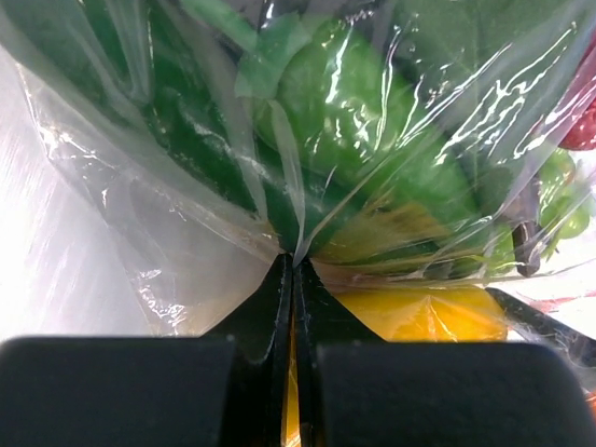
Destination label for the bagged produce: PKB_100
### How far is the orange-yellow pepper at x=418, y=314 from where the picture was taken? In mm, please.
153 millimeters

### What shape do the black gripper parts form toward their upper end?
They taper upward to a narrow point.

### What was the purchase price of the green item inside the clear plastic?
The price of the green item cannot be determined from this photo.

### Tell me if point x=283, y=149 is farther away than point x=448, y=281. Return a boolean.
False

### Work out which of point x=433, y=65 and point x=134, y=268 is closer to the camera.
Point x=433, y=65

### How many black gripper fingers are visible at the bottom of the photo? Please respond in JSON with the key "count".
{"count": 2}

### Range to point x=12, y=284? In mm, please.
122 millimeters

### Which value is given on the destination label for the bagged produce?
The destination label gives the value PKB_100.

